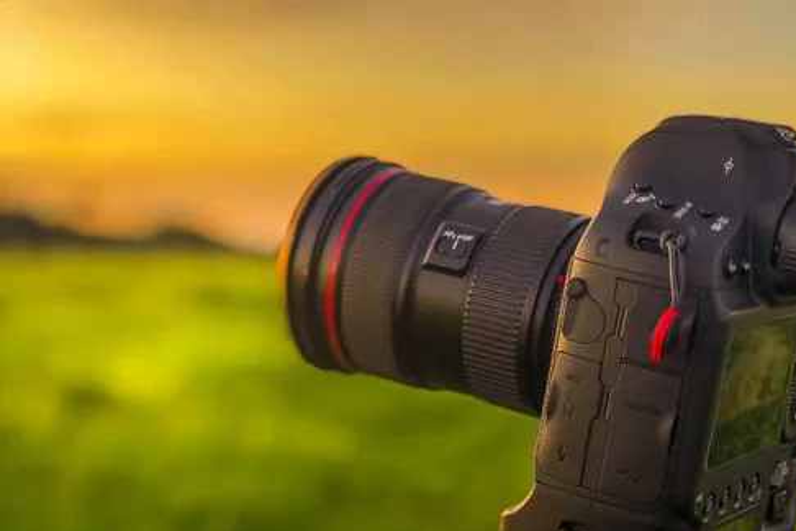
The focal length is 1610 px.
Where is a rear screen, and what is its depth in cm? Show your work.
Position in the image: (754, 389)
Endpoints: (726, 462), (780, 318)
Span in the image = √((780 - 726)² + (462 - 318)²) = 154 px
Real span ≈ 5.3 cm
Depth = focal length × real span / span in the image = 1610 × 5.3 / 154 = 55.4 cm
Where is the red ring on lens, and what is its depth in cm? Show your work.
Position in the image: (336, 267)
Endpoints: (334, 358), (380, 174)
Span in the image = √((380 - 334)² + (358 - 174)²) = 190 px
Real span ≈ 7.8 cm
Depth = focal length × real span / span in the image = 1610 × 7.8 / 190 = 66.1 cm
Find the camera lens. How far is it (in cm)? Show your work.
Position in the image: (426, 282)
Endpoints: (285, 240), (554, 322)
Span in the image = √((554 - 285)² + (322 - 240)²) = 281 px
Real span ≈ 11.2 cm
Depth = focal length × real span / span in the image = 1610 × 11.2 / 281 = 64.2 cm
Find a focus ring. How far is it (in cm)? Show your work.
Position in the image: (384, 271)
Endpoints: (356, 369), (410, 176)
Span in the image = √((410 - 356)² + (369 - 176)²) = 200 px
Real span ≈ 8.1 cm
Depth = focal length × real span / span in the image = 1610 × 8.1 / 200 = 65.2 cm
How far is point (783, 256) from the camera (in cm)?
53.8
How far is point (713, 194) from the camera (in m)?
0.54
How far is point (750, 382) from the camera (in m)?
0.55
